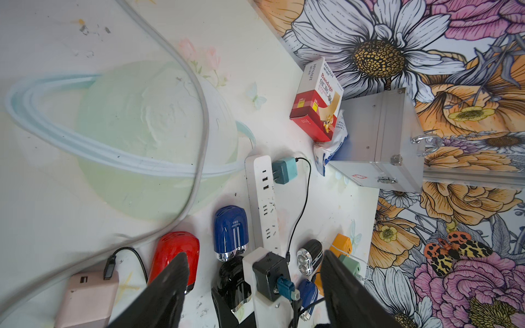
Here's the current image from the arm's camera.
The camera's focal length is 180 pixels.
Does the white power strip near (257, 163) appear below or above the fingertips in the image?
above
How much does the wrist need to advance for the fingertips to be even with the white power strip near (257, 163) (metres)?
around 0.207 m
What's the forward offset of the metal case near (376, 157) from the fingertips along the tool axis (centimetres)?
around 27.7 cm
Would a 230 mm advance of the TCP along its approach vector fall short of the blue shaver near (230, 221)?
no
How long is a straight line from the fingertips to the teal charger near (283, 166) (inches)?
around 10.1 in
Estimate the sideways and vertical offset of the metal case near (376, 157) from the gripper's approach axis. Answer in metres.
0.247 m to the right and 0.082 m down
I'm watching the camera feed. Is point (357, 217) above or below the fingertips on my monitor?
above
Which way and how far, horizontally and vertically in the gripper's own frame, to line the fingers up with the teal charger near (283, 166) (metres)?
0.050 m to the right and 0.080 m down
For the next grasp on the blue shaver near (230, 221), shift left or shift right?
left
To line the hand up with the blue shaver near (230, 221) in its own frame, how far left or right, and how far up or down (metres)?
0.038 m to the left and 0.108 m down
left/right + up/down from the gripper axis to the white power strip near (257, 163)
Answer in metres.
0.002 m to the right and 0.056 m down
